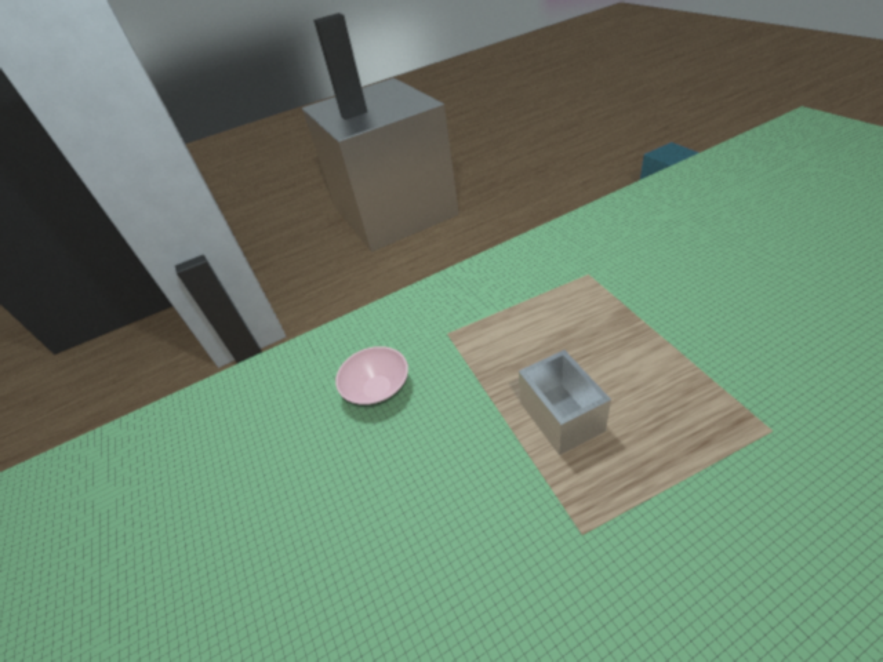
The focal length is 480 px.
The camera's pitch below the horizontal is 44°.
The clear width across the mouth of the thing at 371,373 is 98 mm.
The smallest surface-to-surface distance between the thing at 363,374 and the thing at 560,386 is 155 mm.
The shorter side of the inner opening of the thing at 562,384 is 54 mm.
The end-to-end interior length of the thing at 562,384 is 77 mm.
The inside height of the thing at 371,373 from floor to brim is 30 mm.
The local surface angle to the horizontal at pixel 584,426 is 90°.
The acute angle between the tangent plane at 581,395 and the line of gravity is 1°.
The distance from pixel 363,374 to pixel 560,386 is 282 mm.
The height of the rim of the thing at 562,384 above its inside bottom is 60 mm.
